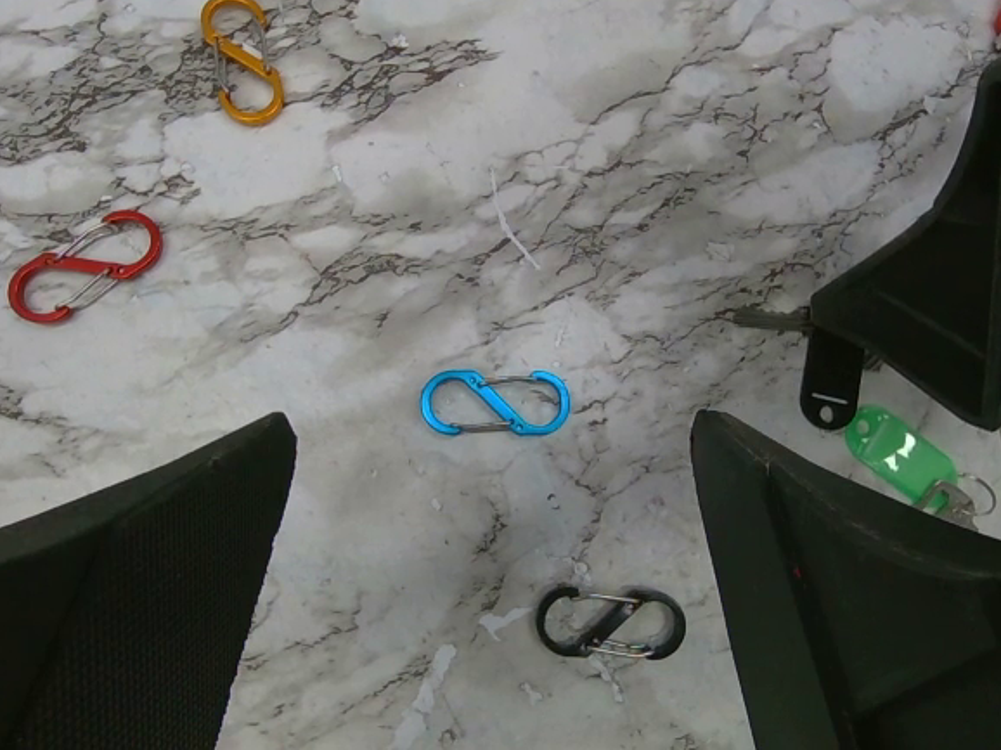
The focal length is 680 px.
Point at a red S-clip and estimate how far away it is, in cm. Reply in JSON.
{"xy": [59, 260], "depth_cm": 22.3}
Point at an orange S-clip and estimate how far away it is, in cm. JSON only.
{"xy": [229, 49], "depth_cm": 24.4}
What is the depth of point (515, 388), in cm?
24.2
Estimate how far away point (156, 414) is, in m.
0.22
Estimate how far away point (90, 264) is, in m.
0.22
